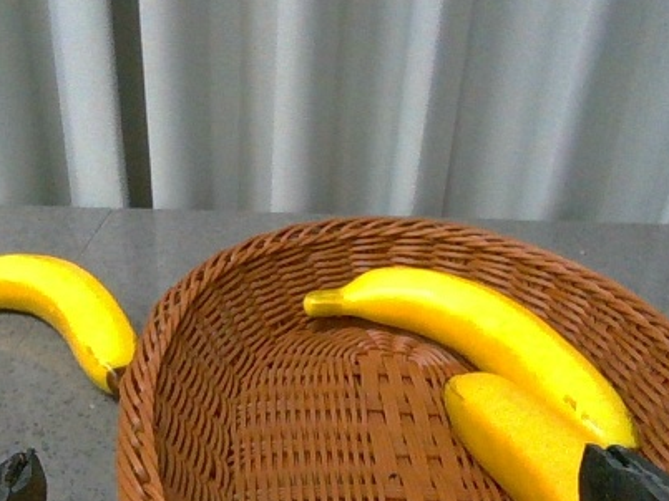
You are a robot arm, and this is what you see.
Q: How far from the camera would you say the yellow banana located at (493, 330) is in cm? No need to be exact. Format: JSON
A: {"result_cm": 36}
